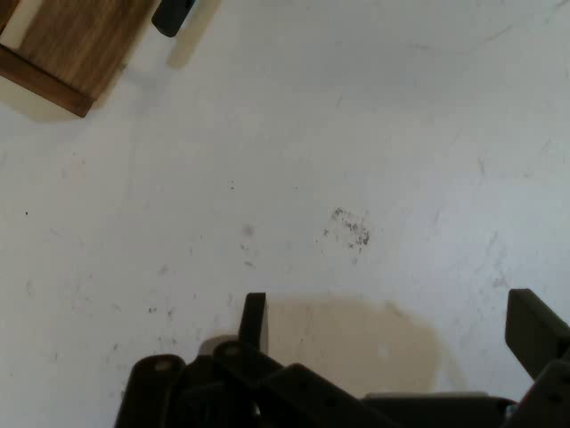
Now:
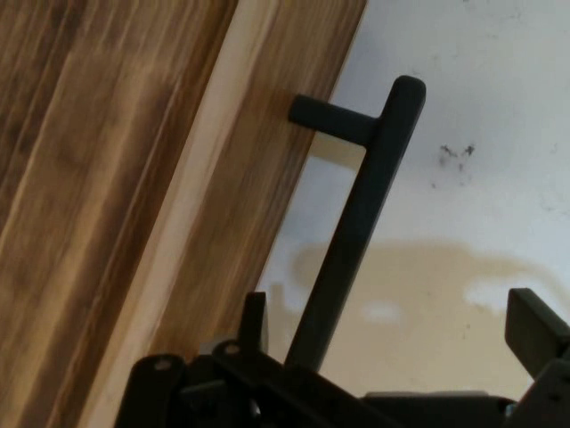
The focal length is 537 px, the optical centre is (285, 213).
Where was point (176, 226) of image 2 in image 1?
out of view
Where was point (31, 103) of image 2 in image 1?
out of view
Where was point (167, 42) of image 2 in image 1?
out of view
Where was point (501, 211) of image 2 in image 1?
out of view
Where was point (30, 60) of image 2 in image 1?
out of view
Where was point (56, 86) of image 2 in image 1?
out of view
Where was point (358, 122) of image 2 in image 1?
out of view
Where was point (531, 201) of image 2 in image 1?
out of view
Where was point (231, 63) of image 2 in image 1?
out of view
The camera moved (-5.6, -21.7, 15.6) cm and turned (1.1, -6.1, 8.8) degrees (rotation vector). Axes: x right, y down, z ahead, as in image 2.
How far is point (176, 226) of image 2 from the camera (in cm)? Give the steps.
Match in image 1: out of view, so can't triangulate
Depth ~ 20.4 cm
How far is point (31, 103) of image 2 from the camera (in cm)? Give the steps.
Match in image 1: out of view, so can't triangulate
Depth ~ 20.8 cm
